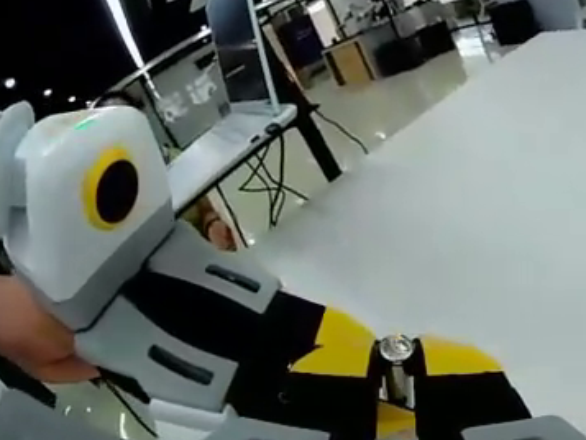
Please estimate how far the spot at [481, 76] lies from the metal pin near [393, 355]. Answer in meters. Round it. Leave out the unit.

0.7

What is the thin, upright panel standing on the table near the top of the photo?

It looks like a computer monitor or screen, seen from an angle.

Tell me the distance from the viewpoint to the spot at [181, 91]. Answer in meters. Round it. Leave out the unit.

5.6

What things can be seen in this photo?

A gripper with yellow-tipped fingers, a small metallic object, white tables, a screen, black cables, part of a person, a shiny floor and background furniture.

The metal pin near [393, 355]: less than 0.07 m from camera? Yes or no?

no

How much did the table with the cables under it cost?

Can't tell from the photo.

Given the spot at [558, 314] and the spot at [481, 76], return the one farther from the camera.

spot at [481, 76]

